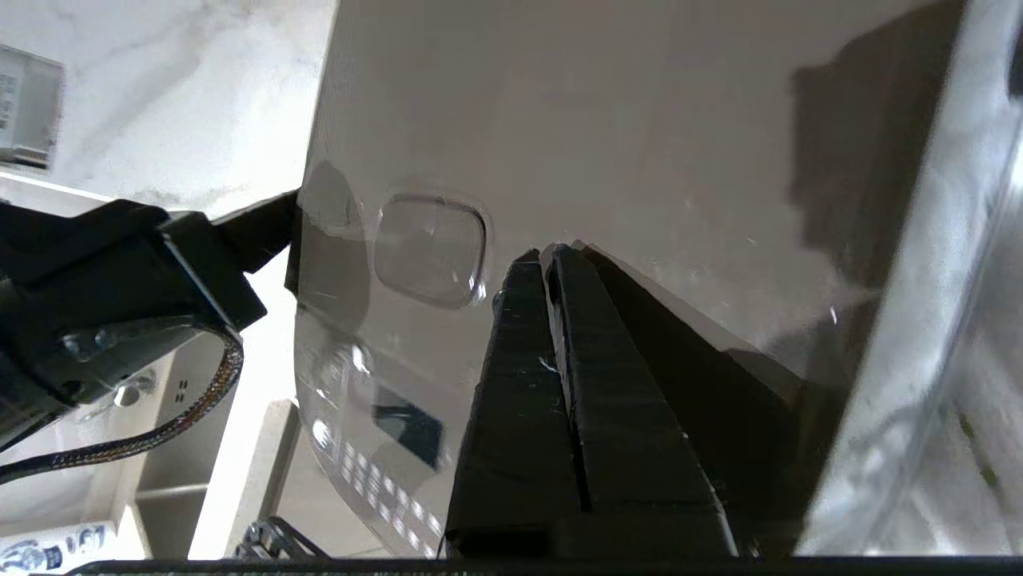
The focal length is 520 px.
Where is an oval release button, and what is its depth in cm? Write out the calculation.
Pixel: (431, 250)
Edges: (425, 303), (435, 195)
Apparent size = sqrt((435 - 425)**2 + (303 - 195)**2) = 108 px
True size ~ 4.2 cm
Distance = focal length * true size / apparent size = 520 * 4.2 / 108 = 20.2 cm
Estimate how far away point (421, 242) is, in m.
0.205
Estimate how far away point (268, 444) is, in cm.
77.2
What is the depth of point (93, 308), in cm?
21.8
